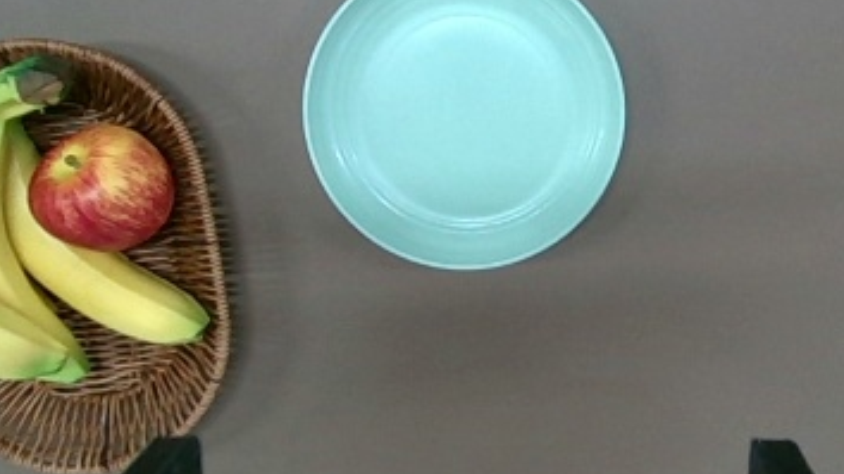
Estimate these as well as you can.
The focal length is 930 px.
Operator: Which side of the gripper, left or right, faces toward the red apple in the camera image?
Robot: Left.
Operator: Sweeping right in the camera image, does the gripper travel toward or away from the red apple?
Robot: Away from.
